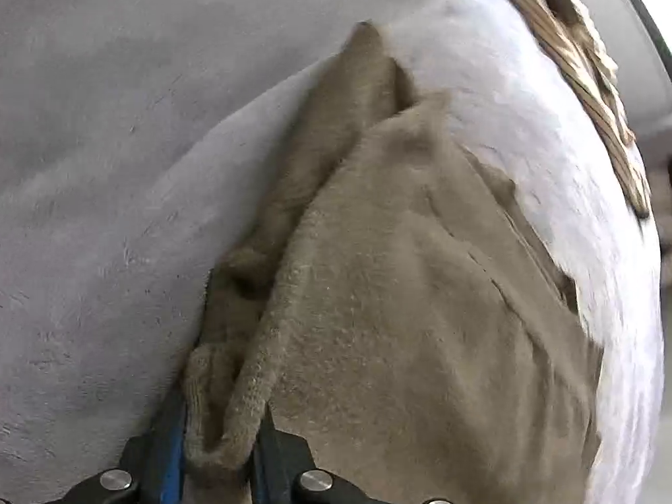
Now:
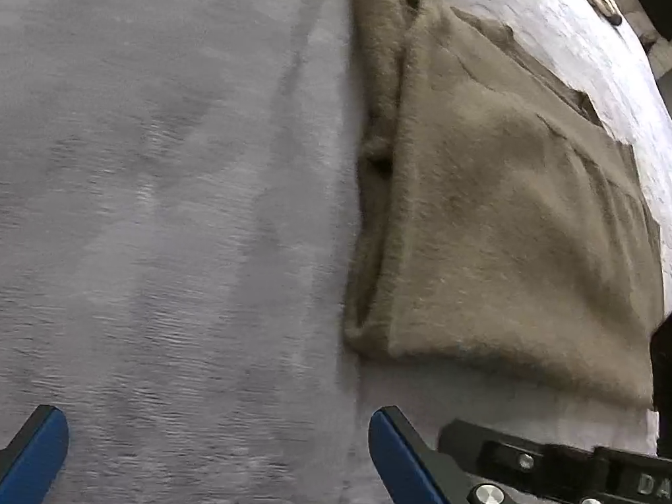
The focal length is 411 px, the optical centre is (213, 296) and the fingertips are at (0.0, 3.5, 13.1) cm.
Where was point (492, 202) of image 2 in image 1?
[388, 358]
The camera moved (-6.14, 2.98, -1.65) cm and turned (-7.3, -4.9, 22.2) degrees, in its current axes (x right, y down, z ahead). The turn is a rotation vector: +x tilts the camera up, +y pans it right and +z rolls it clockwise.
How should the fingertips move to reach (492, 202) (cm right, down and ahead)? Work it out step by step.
In image 1: (388, 358)
Lens distortion: too large to triangulate
Estimated depth: about 17.0 cm
Right of the camera: about 14.2 cm
Down from the camera: about -4.8 cm
Offset = (right, down, depth) - fingertips = (14.2, -4.8, 17.0) - (0.0, 3.5, 13.1) = (14.2, -8.3, 3.9) cm
If I closed now, would that point be between the fingertips? no
